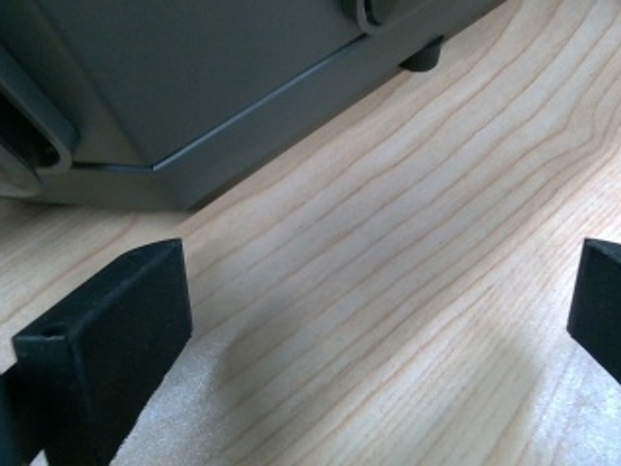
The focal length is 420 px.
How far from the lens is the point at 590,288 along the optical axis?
0.253 ft

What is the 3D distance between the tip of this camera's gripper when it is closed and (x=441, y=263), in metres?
0.019

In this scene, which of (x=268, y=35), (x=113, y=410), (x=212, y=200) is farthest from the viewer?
(x=212, y=200)

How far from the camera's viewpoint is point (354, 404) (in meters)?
0.099

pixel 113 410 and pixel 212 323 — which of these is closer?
pixel 113 410

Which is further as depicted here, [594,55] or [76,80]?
[594,55]

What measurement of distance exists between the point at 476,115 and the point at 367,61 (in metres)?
0.043

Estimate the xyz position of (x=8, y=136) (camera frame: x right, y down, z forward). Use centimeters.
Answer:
(-5.5, -1.8, 7.9)

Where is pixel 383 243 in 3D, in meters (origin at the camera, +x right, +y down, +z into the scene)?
(0.021, 0.003, 0.117)

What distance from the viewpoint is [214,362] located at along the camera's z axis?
106 mm

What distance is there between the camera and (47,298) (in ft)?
0.379

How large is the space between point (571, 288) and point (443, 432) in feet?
0.170

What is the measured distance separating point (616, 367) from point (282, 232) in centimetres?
8.3

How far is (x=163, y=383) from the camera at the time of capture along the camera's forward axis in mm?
104

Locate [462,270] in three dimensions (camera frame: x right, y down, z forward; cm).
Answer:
(4.2, 1.0, 11.2)

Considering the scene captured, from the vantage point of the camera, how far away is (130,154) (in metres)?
0.091

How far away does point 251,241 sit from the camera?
119mm

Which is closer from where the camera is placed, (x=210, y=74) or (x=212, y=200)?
(x=210, y=74)

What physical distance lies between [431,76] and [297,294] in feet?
0.293

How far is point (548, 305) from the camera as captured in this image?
107 mm

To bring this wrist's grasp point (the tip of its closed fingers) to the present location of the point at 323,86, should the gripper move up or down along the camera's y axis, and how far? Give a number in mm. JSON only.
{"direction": "up", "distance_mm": 46}

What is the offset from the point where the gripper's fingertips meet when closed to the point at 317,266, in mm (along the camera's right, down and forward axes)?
(-15, 3, 3)

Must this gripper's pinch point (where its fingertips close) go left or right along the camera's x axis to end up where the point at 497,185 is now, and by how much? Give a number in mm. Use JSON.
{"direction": "right", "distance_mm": 39}

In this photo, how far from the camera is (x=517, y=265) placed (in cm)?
11.2

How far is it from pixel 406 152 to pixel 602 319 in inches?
2.86

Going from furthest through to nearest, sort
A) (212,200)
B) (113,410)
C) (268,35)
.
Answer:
(212,200) → (268,35) → (113,410)
